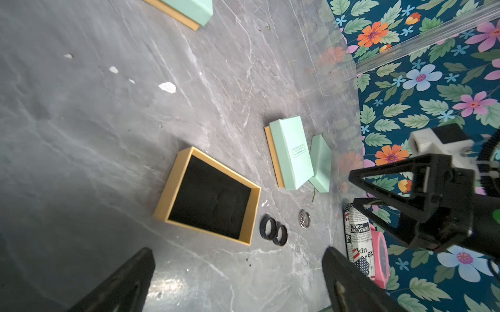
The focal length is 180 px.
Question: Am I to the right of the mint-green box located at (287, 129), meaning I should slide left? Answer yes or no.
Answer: No.

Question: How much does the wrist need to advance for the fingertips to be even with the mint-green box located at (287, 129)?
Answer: Ignoring sideways offset, the mint-green box located at (287, 129) is ahead of the fingertips along the gripper's axis by 13.4 centimeters.

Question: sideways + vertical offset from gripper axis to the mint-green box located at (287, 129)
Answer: To line the gripper up with the mint-green box located at (287, 129) in its own frame, it should move 5.3 centimeters right and 2.3 centimeters up.

